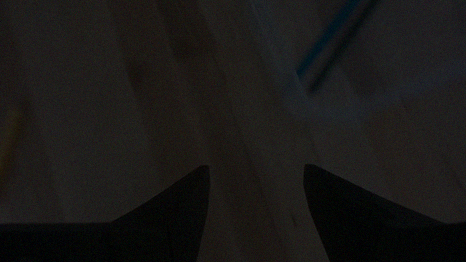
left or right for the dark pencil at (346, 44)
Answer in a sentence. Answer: To center on the dark pencil at (346, 44), the arm must translate right.
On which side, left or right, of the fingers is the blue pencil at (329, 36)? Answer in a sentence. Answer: Measured against the claw, the blue pencil at (329, 36) lies right.
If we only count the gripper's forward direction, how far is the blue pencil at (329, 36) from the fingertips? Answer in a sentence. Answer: The forward distance from the fingertips along the gripper's axis to the blue pencil at (329, 36) is 11.8 centimetres.
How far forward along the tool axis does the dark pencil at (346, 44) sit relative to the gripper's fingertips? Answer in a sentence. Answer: Counting only the direction the gripper points, the dark pencil at (346, 44) is ahead of the jaw tips by 11.9 centimetres.
